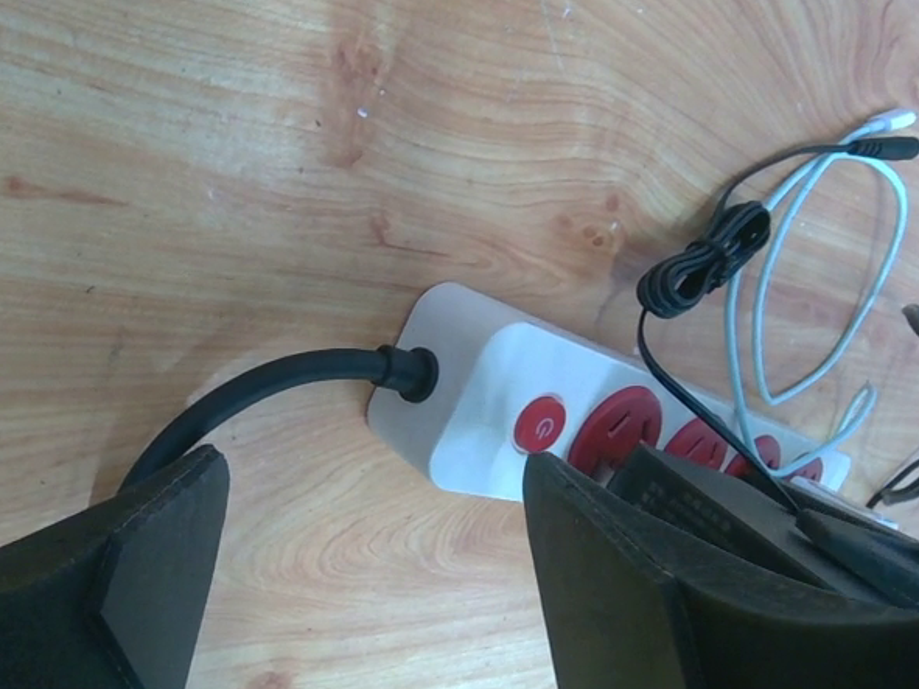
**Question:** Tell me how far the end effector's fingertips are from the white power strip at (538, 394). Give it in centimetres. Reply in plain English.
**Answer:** The white power strip at (538, 394) is 4.5 cm away.

